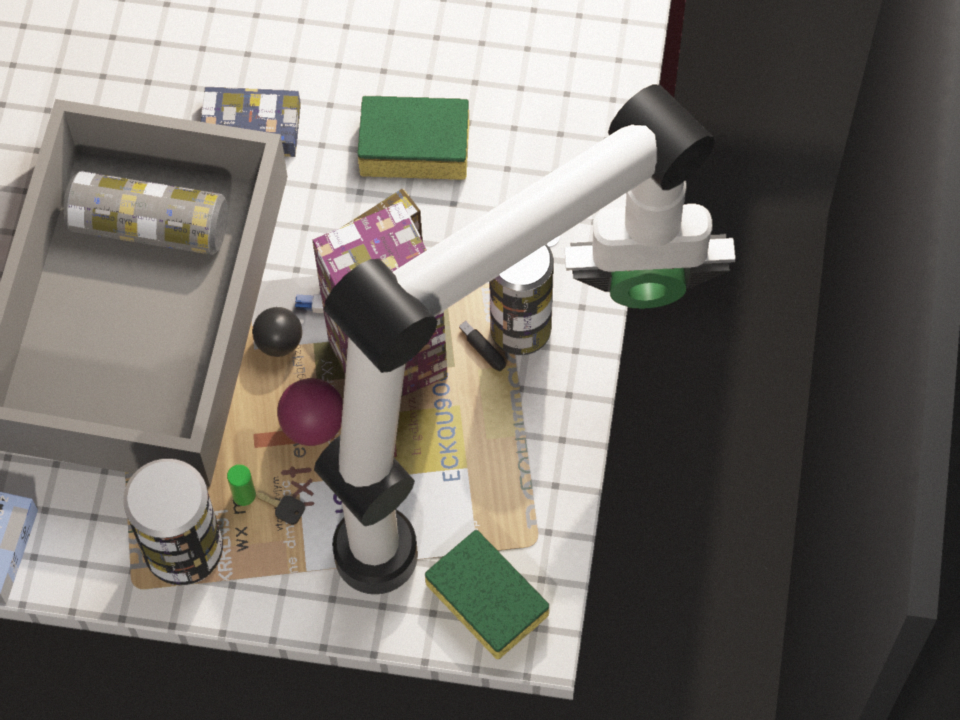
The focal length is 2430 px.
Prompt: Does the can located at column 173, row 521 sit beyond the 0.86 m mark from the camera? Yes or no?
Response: Yes.

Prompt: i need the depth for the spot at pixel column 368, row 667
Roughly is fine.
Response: 2.0 m.

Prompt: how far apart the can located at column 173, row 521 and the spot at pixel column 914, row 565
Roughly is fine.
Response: 0.6 m.

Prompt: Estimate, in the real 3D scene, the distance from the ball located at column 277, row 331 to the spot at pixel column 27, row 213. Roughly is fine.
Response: 0.2 m.

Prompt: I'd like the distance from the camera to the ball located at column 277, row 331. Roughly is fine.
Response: 2.0 m.

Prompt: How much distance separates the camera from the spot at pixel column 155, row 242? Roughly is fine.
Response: 2.1 m.

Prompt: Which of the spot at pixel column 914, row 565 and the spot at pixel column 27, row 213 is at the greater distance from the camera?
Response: The spot at pixel column 27, row 213.

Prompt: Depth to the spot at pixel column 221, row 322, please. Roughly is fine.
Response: 2.0 m.

